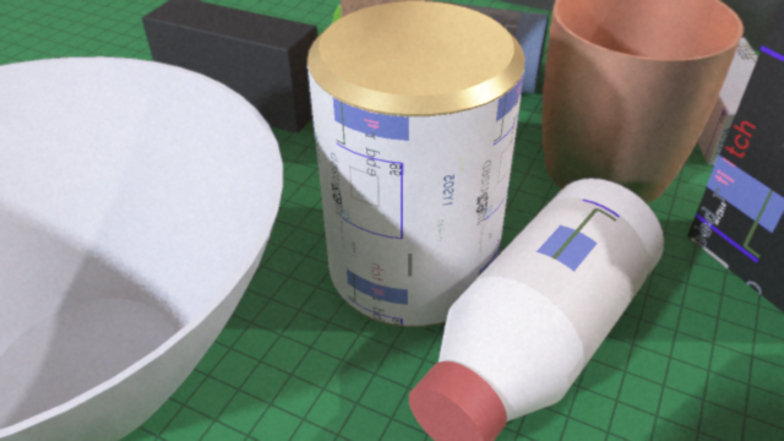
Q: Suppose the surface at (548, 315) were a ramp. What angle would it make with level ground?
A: about 25 degrees
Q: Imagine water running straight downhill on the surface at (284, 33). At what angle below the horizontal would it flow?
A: about 0 degrees
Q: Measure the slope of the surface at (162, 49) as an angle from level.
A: about 90 degrees
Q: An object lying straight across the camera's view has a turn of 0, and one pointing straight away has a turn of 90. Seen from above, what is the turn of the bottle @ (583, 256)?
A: about 51 degrees
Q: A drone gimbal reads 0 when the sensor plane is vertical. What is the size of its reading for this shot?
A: about 42 degrees
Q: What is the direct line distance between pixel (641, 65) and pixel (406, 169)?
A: about 0.118 metres
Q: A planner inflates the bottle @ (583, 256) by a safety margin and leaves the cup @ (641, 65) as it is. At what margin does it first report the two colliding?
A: about 0.033 metres
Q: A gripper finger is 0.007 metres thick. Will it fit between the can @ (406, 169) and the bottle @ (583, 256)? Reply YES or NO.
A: NO
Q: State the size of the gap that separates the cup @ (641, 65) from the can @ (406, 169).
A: about 0.049 metres
